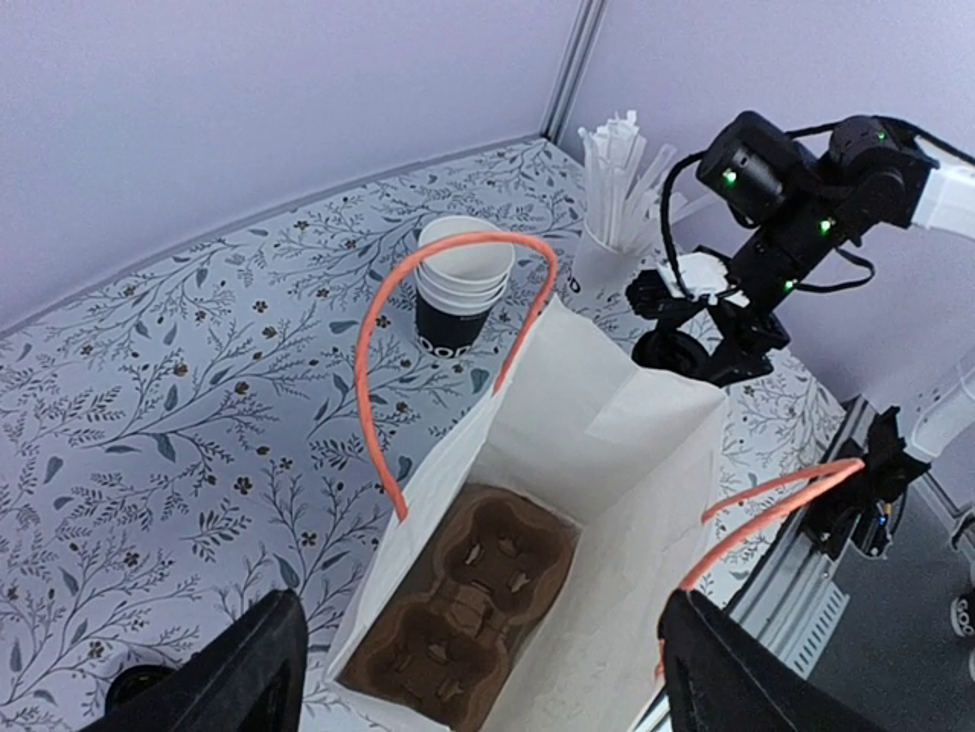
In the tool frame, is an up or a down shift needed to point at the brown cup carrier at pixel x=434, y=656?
down
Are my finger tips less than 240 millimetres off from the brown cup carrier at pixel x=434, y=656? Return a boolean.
false
